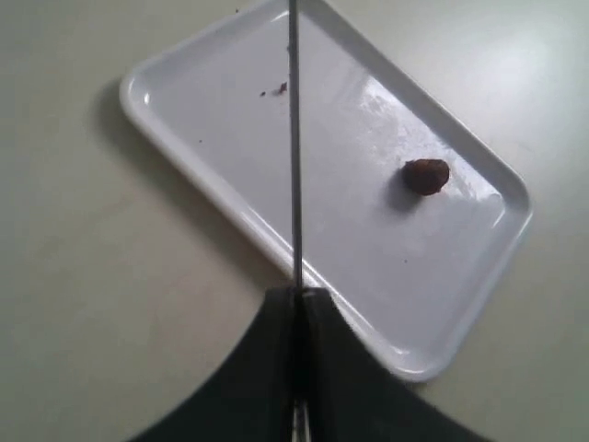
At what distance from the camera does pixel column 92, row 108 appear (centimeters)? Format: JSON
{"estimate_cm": 27.4}
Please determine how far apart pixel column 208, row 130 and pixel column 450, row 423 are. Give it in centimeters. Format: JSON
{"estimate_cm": 25.1}
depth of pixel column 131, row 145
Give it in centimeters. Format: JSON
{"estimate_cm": 27.2}
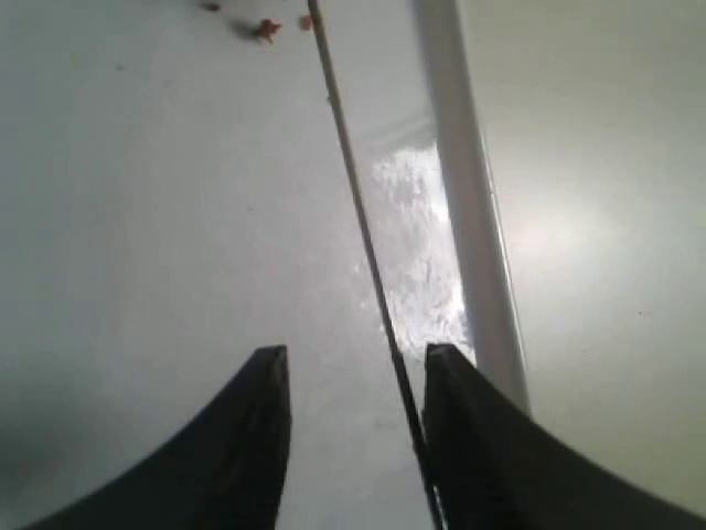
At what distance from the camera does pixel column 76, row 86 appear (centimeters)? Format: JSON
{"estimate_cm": 12.7}
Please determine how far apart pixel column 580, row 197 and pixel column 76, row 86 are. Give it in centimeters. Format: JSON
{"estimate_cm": 24.3}
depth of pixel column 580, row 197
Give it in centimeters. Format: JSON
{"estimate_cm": 28.6}
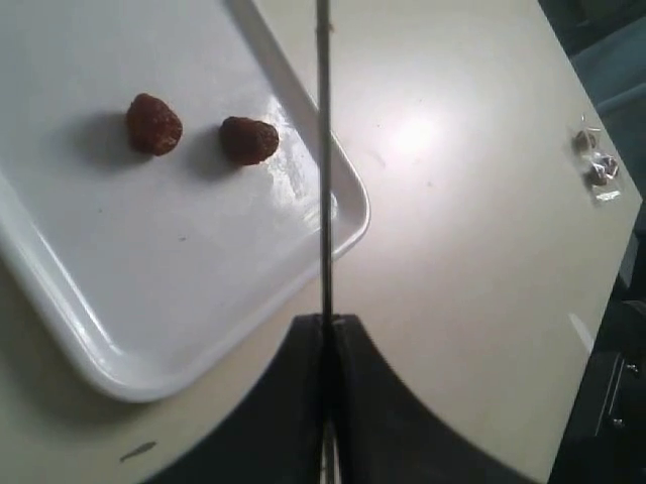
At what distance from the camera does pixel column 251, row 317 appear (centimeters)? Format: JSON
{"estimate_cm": 23.9}
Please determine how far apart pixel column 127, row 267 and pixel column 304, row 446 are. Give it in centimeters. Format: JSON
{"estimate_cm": 16.6}
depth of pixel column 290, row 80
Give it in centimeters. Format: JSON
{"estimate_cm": 31.1}
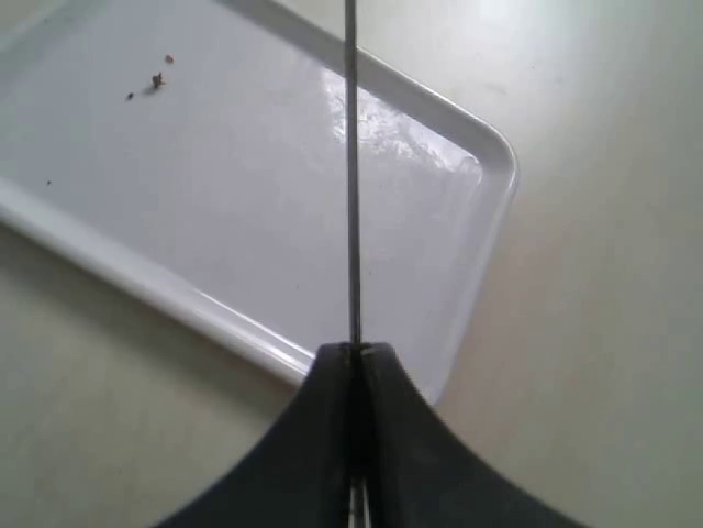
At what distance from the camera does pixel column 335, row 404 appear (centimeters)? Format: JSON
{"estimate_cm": 8.9}
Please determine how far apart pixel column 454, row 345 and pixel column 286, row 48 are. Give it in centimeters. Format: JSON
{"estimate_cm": 19.4}
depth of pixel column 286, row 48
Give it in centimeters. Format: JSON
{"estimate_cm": 31.9}
